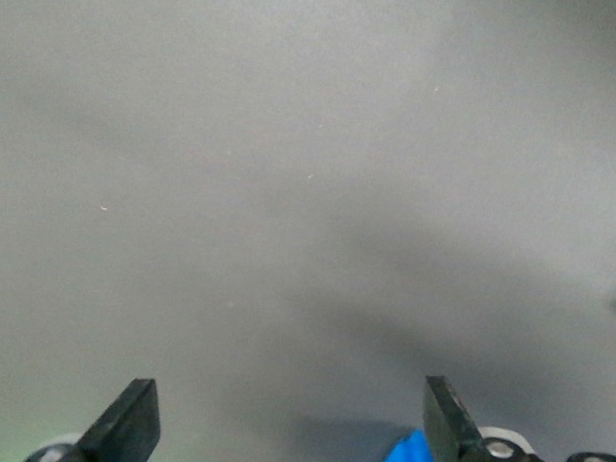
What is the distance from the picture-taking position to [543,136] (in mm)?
393

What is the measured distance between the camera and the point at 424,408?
0.482 ft

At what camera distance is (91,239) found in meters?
0.473

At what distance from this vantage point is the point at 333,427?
0.511 m

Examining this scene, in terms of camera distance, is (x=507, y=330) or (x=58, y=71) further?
(x=507, y=330)

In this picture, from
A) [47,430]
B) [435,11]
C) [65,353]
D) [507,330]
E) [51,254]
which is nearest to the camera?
[435,11]

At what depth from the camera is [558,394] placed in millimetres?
467

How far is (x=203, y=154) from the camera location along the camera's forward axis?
0.432 m

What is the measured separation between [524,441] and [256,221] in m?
0.364

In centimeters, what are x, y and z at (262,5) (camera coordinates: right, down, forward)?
(-3.8, -19.1, 38.6)

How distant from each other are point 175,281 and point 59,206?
138 mm

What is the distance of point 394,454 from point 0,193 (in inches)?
19.71

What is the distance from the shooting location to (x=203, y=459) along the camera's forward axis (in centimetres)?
54.7

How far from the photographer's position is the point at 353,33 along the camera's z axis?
15.14 inches

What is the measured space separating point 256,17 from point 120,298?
0.315 m

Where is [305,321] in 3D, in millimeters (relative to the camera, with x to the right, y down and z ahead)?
(-3, 94, 474)

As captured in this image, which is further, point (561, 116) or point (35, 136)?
point (35, 136)

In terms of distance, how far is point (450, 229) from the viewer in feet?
1.401

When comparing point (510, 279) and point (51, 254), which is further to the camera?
point (51, 254)

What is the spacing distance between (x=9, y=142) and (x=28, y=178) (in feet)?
0.120

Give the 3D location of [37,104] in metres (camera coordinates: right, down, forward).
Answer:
(-0.255, -0.120, 0.435)

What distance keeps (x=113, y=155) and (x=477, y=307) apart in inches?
15.20

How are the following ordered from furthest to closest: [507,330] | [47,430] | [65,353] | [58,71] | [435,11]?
[47,430] → [65,353] → [507,330] → [58,71] → [435,11]
